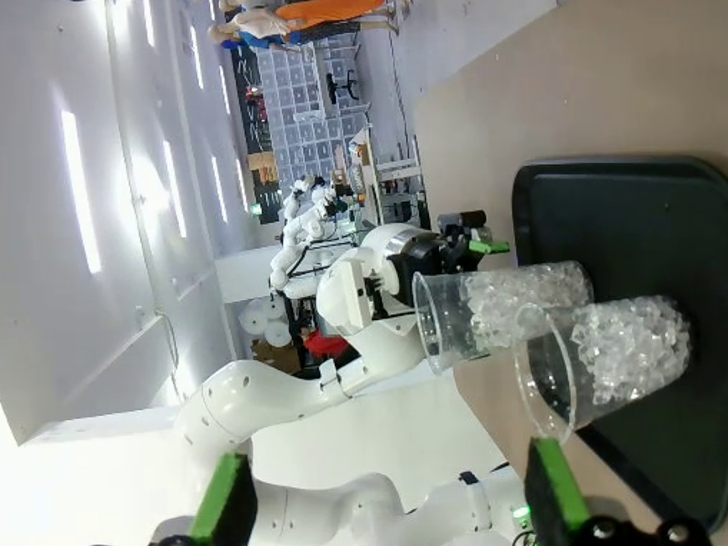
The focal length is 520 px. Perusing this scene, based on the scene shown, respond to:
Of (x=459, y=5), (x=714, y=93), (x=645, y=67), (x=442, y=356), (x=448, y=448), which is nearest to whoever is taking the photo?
(x=714, y=93)

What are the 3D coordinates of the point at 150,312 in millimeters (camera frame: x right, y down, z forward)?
(-1675, 298, 3788)

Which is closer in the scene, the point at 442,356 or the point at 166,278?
the point at 442,356

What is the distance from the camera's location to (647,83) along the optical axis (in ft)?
0.957

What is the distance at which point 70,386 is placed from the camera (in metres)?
2.475

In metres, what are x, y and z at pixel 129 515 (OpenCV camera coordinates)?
(-1.045, 1.072, 1.939)

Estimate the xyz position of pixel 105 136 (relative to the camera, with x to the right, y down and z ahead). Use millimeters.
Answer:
(-1894, -1027, 3358)

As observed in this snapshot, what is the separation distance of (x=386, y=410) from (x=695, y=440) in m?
1.662

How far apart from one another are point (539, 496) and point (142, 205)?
167.67 inches

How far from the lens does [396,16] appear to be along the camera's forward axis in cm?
408.2

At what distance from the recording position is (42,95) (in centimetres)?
253.3

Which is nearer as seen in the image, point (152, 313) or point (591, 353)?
point (591, 353)

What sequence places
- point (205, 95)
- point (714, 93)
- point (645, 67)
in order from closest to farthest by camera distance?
1. point (714, 93)
2. point (645, 67)
3. point (205, 95)

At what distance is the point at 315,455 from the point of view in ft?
6.243

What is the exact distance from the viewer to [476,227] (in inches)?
19.78

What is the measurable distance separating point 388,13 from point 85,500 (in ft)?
13.765

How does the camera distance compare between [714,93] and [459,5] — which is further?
[459,5]

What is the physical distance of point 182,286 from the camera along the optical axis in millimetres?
4562

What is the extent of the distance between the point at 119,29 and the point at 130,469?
3623mm

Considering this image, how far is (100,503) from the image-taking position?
1.926m

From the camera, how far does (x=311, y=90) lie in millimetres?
6224

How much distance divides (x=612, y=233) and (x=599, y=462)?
0.782 ft

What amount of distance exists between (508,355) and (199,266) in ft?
16.047
